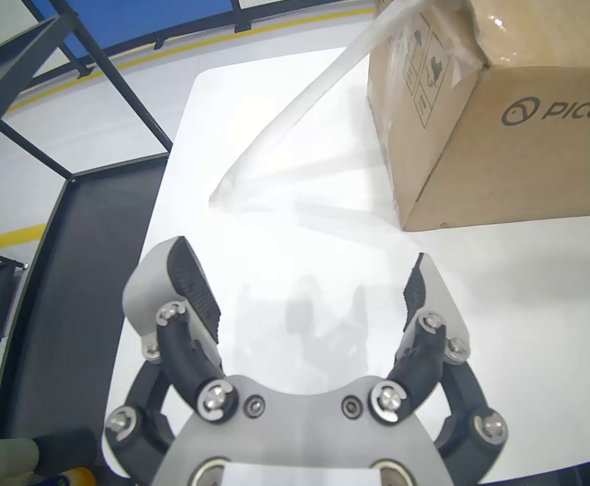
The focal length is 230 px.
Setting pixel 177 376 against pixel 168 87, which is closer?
pixel 177 376

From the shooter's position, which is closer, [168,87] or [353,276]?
[353,276]

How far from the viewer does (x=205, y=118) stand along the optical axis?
374 mm

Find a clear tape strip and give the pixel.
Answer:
(289,128)

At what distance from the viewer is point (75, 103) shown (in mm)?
1696

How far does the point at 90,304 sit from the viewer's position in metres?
0.489

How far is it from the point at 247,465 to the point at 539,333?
0.254 metres

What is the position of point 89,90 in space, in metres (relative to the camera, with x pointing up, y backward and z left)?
(1.207, -1.754, 1.627)

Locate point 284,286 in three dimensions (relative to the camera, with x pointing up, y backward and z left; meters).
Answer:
(-0.044, -0.234, 0.010)

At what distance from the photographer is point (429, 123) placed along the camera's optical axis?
0.499 ft

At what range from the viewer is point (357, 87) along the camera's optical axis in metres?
0.346

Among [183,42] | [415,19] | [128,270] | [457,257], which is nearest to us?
[415,19]

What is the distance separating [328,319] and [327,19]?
7.381 feet

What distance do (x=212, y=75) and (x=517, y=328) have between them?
57.6 cm

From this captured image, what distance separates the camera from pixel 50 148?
1475mm

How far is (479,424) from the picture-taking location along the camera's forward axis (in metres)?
0.060

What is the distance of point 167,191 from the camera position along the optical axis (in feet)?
1.045

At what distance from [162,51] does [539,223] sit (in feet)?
8.773

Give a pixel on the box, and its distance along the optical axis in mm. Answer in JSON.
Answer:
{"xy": [522, 133], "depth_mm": 125}
